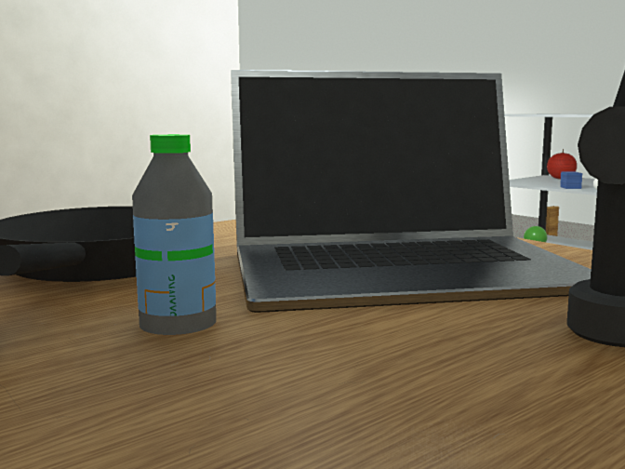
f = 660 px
> Tell me how far into the scene the spot at pixel 376,160 sits, measured from the camera. Answer in a sentence.
The camera is 32.0 inches from the spot at pixel 376,160.
> Could you check if the pan located at 65,228 is closer to the camera than 80 inches?
Yes.
> Give the depth of the bottle located at 174,242 relative to the camera. Answer in a sentence.
The bottle located at 174,242 sits about 19.5 inches away.
> Can you see whether the spot at pixel 538,284 or the laptop located at 378,193 is farther from the camera? Answer in a sentence.
The farther one is the laptop located at 378,193.
> How much depth separates the spot at pixel 485,301 from the spot at pixel 70,232? Tell me briefly.
Just about 9.7 inches.
> Is the spot at pixel 468,110 further back in the scene than the spot at pixel 181,214?
Yes.
> Looking at this photo, what's the depth of the spot at pixel 314,226? Tell me briefly.
Around 31.3 inches.
